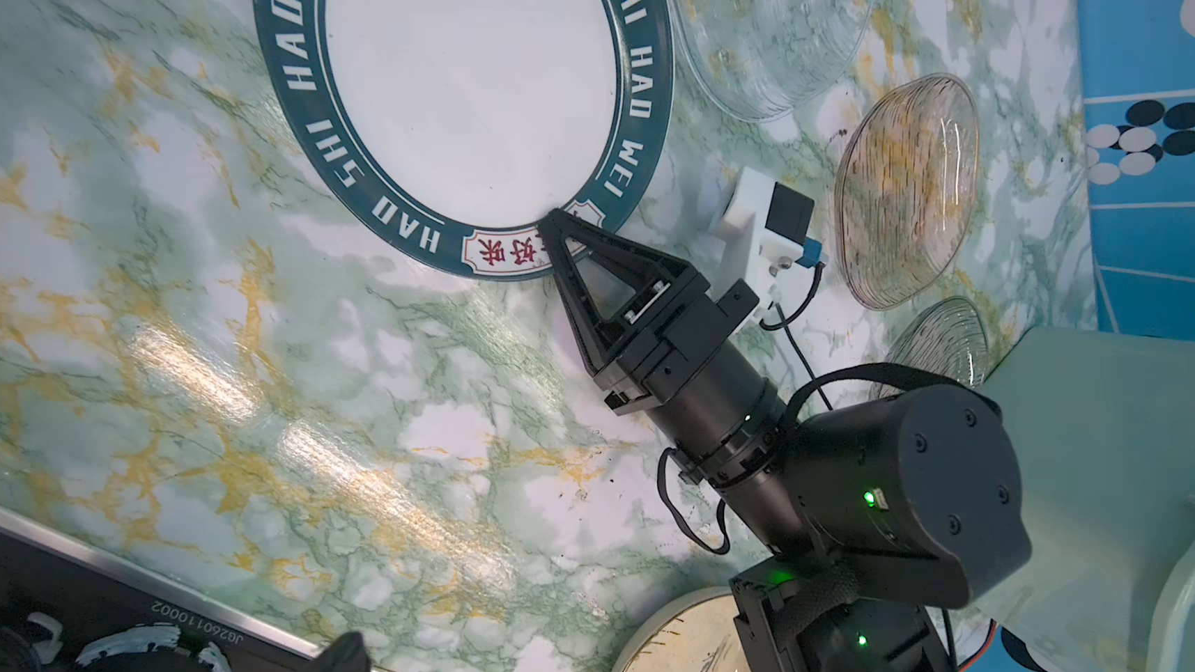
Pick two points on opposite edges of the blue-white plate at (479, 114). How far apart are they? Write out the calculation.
Actual size ≈ 18.1 cm
Edges: (297, 139), (663, 139)
Size in the image = 663 - 297 = 366 px
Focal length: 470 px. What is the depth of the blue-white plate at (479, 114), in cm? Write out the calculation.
Depth = focal length * actual size / size in the image = 470 * 18.1 / 366 = 23.2 cm
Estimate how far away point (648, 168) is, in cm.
26.3
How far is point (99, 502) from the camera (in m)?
0.210
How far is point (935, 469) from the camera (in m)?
0.167
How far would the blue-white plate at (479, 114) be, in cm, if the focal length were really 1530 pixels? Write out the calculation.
Depth = focal length * actual size / size in the image = 1530 * 18.1 / 366 = 75.7 cm
